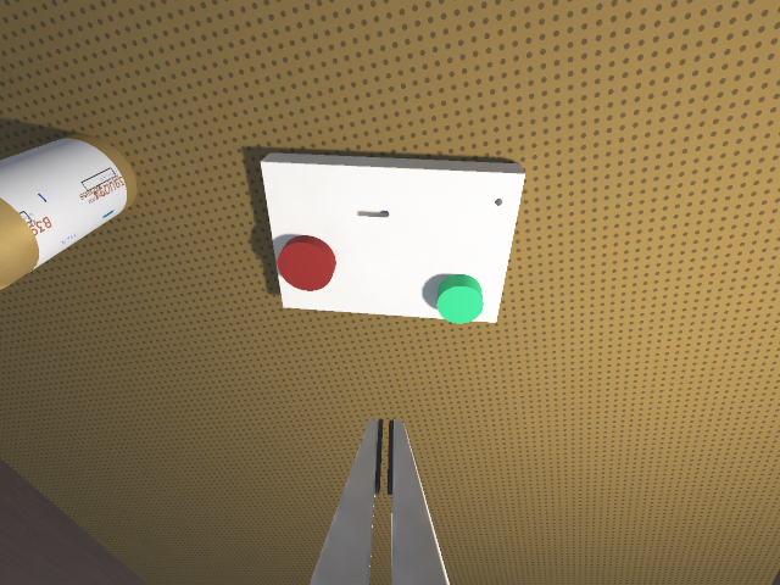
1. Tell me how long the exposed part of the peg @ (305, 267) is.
about 1.3 centimetres
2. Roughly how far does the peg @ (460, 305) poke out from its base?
about 1.9 centimetres
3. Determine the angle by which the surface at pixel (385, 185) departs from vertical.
about 90°
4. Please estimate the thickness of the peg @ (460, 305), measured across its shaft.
about 3.9 centimetres
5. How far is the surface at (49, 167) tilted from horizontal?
about 90°
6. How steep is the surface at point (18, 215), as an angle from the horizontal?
about 89°
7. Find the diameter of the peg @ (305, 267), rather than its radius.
about 4.8 centimetres
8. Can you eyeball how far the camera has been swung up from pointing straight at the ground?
about 35°
